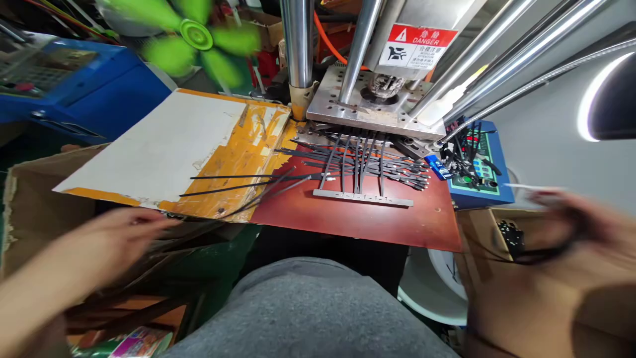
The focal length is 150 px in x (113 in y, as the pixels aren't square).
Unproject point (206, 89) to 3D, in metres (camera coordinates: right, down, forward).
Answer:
(-0.964, -0.940, 1.258)

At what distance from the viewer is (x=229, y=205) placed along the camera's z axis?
294 mm

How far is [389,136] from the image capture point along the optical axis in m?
0.412

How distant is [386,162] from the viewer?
0.383 meters

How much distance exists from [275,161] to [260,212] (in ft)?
0.499

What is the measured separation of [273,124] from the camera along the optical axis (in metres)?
0.399

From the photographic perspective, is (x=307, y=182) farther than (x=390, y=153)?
No

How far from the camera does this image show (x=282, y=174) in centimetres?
34.6

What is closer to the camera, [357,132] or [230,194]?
[230,194]

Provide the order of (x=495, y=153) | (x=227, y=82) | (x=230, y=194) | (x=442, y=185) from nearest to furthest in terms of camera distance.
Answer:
1. (x=230, y=194)
2. (x=442, y=185)
3. (x=495, y=153)
4. (x=227, y=82)

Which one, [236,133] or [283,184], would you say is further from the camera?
[236,133]

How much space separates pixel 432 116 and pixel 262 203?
39.9cm

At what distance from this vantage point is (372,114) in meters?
0.310

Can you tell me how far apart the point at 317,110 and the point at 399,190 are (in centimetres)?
28.8

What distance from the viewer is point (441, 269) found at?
613mm

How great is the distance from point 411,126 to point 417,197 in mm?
205

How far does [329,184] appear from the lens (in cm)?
34.3

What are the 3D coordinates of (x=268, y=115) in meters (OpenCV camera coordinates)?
(-0.148, -0.218, 0.412)

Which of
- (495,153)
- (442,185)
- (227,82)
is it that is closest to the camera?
(442,185)

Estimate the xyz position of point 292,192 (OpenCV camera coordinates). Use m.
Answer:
(-0.067, 0.045, 0.326)

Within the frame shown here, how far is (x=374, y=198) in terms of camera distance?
31.9cm

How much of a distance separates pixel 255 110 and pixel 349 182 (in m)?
0.356

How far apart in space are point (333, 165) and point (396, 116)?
0.188m
